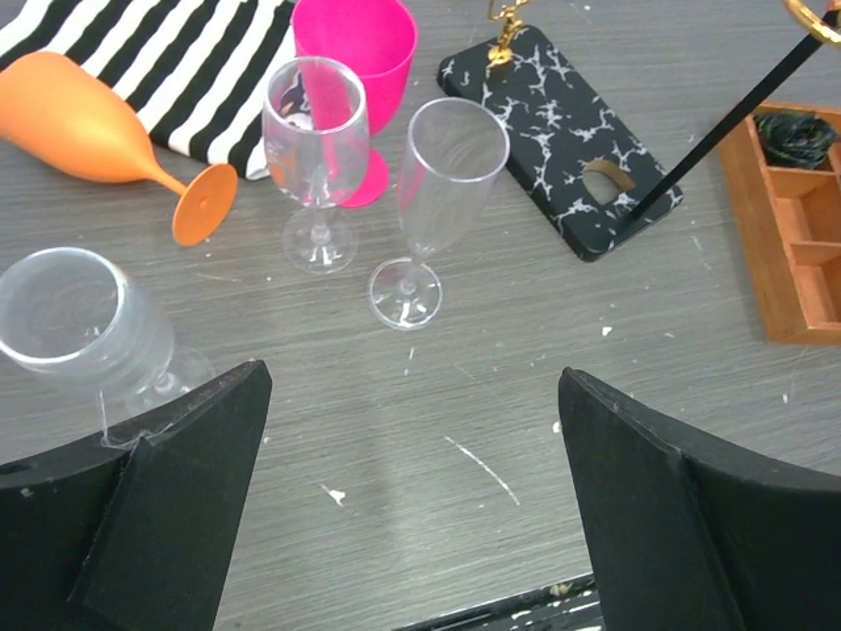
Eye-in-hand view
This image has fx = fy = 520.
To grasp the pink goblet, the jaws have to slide left.
